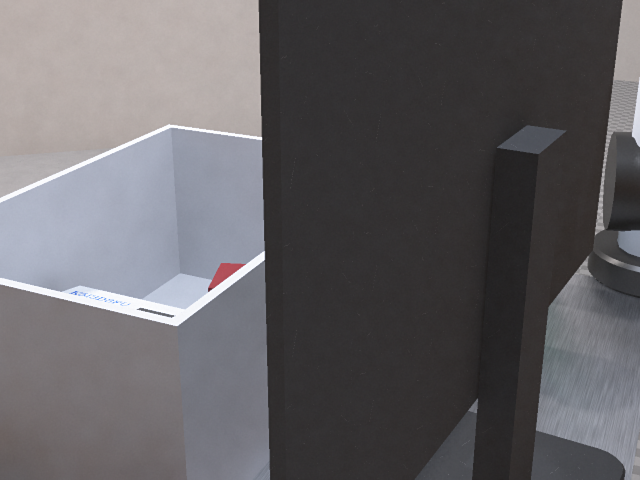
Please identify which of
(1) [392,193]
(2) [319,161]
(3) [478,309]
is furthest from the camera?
(3) [478,309]

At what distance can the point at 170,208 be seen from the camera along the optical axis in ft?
3.335

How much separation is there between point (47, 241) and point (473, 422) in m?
0.401

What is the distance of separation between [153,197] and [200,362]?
15.75 inches

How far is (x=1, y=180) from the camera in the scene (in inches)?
134.37

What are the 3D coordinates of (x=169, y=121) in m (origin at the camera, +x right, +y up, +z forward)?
(-0.601, 0.473, 3.801)

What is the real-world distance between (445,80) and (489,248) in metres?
0.142

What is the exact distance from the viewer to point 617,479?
70.1 centimetres

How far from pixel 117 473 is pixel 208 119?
128.64 inches

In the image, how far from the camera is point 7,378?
668 millimetres

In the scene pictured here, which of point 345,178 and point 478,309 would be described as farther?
point 478,309

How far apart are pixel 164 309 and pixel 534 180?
1.262ft

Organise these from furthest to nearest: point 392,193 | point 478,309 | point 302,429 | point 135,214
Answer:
point 135,214 > point 478,309 > point 392,193 > point 302,429

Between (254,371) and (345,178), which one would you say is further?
(254,371)

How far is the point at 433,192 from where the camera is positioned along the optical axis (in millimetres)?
480

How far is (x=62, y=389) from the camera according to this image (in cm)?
64.7

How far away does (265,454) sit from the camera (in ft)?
2.398

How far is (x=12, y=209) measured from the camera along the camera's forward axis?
79.7 centimetres

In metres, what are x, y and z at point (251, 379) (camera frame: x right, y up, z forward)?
(-0.049, -0.101, 0.687)

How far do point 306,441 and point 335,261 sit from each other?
0.078 meters

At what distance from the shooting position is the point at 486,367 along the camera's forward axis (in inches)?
23.74

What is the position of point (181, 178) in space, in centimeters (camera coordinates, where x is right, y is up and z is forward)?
(-14.7, 6.5, 100.9)
